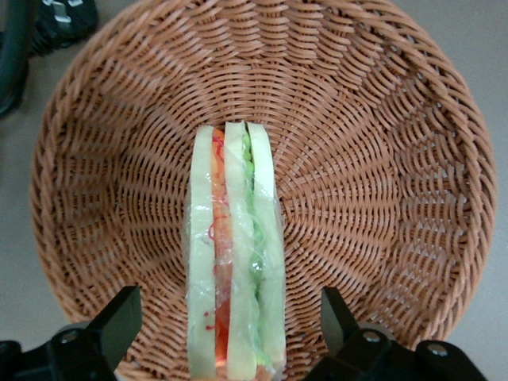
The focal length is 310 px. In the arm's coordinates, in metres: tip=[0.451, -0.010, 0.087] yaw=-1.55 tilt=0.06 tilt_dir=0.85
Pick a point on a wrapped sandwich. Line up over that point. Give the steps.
Wrapped sandwich: pixel (235, 262)
Where the gripper would land: (233, 293)
Error right in the image ≈ 0.003 m
Error up in the image ≈ 0.021 m
Image right, in the arm's axes = (cos(yaw), sin(yaw)) = (cos(-1.55), sin(-1.55)) = (0.021, -1.000)
Image up, in the arm's axes = (-sin(yaw), cos(yaw)) = (1.000, 0.021)
Move = error right · image right + error up · image up = 0.003 · (0.021, -1.000) + 0.021 · (1.000, 0.021) = (0.021, -0.003) m
New position = tip + move = (0.451, -0.010) + (0.021, -0.003) = (0.472, -0.013) m
Distance to move = √(0.021² + (-0.003)²) = 0.021 m
Lined up already (within 0.02 m)? 0.021 ≥ 0.02, so no
